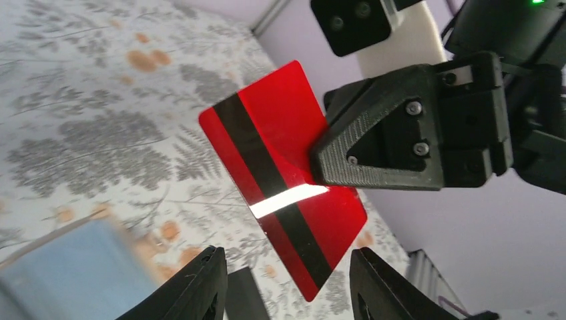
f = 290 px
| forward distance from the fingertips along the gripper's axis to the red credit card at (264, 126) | 2.9 cm |
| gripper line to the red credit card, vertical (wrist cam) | up by 3.8 cm |
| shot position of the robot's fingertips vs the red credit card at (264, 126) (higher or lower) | lower |
